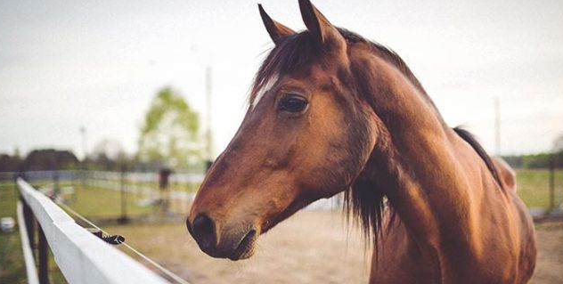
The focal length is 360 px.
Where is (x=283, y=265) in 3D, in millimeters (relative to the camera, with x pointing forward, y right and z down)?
(7704, 54, 2669)

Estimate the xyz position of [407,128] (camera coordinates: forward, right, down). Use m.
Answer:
(1.69, 0.61, -0.06)

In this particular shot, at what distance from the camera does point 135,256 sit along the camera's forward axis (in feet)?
26.7

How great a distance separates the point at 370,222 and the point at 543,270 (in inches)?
281

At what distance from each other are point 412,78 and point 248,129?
38.0 inches

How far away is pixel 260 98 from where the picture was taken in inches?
61.0

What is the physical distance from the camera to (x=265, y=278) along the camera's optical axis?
6.83 meters

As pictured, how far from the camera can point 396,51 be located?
1917 mm

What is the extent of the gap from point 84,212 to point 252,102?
1555 cm

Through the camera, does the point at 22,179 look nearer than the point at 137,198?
Yes

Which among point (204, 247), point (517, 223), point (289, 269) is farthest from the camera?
point (289, 269)

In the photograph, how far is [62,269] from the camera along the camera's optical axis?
4.24ft

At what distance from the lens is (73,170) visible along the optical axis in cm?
3581

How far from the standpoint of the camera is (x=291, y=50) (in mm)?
1589

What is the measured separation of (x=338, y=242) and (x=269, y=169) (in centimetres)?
913

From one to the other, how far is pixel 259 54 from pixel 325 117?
646 millimetres

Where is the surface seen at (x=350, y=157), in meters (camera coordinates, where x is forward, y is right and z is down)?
(1.53, 0.30, 0.06)

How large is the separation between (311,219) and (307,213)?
2.20m

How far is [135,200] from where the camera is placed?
20.7m

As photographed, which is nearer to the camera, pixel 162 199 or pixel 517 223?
pixel 517 223

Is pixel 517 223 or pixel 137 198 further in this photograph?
pixel 137 198

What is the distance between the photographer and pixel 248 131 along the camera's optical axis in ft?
4.91

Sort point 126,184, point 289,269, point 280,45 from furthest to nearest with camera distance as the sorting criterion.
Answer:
point 126,184 → point 289,269 → point 280,45
